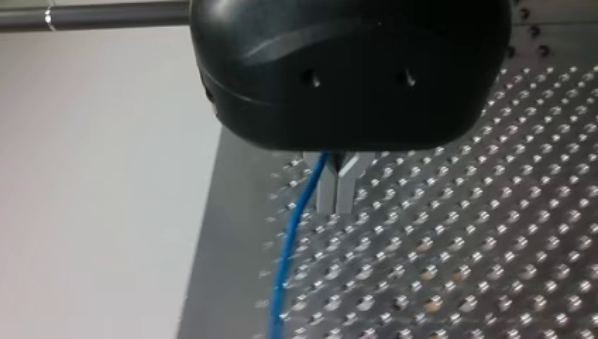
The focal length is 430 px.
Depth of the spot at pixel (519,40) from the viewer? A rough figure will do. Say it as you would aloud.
Forty-one centimetres

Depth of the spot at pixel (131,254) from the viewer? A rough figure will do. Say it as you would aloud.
Thirty-one centimetres

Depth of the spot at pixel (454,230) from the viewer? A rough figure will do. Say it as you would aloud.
Twenty-nine centimetres

